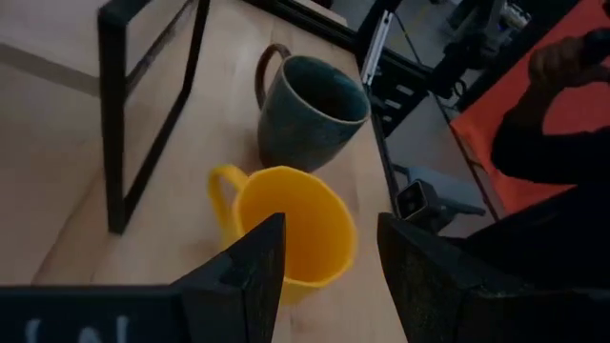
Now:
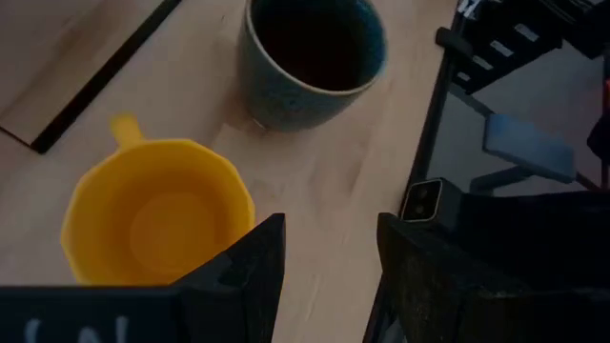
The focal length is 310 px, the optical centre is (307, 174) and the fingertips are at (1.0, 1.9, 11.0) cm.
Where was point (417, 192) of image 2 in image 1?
[404, 195]
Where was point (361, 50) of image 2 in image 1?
[347, 101]
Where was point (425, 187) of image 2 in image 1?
[408, 190]
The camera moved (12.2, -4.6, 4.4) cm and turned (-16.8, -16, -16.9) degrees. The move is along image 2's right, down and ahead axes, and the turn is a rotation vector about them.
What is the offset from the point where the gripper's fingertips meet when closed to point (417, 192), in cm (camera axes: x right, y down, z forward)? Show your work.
Match in image 1: (404, 195)
Lens distortion: small
Corrected for the turn = (404, 195) rotated by (16.8, 16, 16.9) degrees = (514, 146)
Parallax in x = 514 - 417 = 97 px
Pixels from centre = 514 - 307 = 207 px
Depth = (focal length × move right - pixels from centre × move ahead) / parallax = (310 × 12.2 - 207 × 4.4) / 97 = (3782 - 910.8) / 97 = 2871.2 / 97 = 29.6 cm
Right of the camera = (x - centre x) × depth / focal length = (417 - 307) × 29.6 / 310 = 10.5 cm
Down from the camera = (y - centre y) × depth / focal length = (192 - 174) × 29.6 / 310 = 1.7 cm
Offset = (right, down, depth) - fingertips = (10.5, 1.7, 29.6) - (1.0, 1.9, 11.0) = (9.5, -0.2, 18.6) cm
Between the fingers? no
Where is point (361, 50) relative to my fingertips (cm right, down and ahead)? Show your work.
Match in image 1: (347, 101)
Lens distortion: small
Corrected for the turn = (347, 101) rotated by (16.8, 16, 16.9) degrees = (492, 16)
Parallax in x = 492 - 361 = 131 px
Pixels from centre = 492 - 307 = 185 px
Depth = (focal length × move right - pixels from centre × move ahead) / parallax = (310 × 12.2 - 185 × 4.4) / 131 = (3782 - 814) / 131 = 2968 / 131 = 22.7 cm
Right of the camera = (x - centre x) × depth / focal length = (361 - 307) × 22.7 / 310 = 4.0 cm
Down from the camera = (y - centre y) × depth / focal length = (50 - 174) × 22.7 / 310 = -9.1 cm
Offset = (right, down, depth) - fingertips = (4.0, -9.1, 22.7) - (1.0, 1.9, 11.0) = (3.0, -11.0, 11.7) cm
Between the fingers? no
